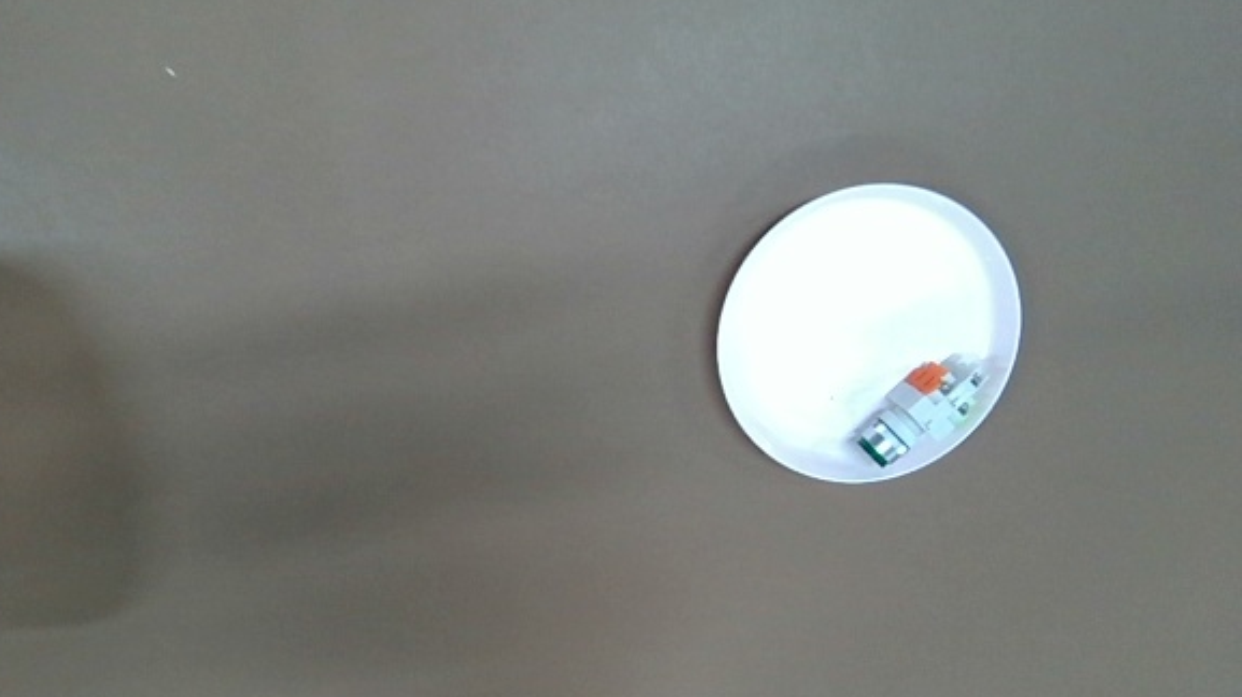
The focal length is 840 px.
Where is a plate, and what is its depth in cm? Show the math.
Position in the image: (881, 280)
Endpoints: (717, 334), (1019, 334)
Apparent size = 1019 - 717 = 302 px
Physical size ≈ 18.7 cm
Depth = focal length · physical size / apparent size = 840 · 18.7 / 302 = 52.0 cm
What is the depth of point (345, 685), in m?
0.60
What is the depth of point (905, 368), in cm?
52.5
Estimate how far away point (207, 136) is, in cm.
49.2
